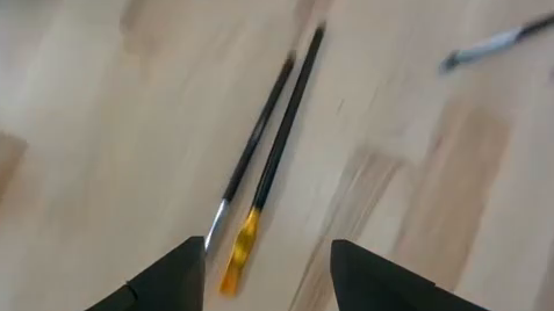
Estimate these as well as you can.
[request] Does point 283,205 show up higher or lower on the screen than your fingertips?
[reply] higher
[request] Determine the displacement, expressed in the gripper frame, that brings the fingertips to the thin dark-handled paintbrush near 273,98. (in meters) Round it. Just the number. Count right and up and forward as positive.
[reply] (0.01, 0.03, 0.15)
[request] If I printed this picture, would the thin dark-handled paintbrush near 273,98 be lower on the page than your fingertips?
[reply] no
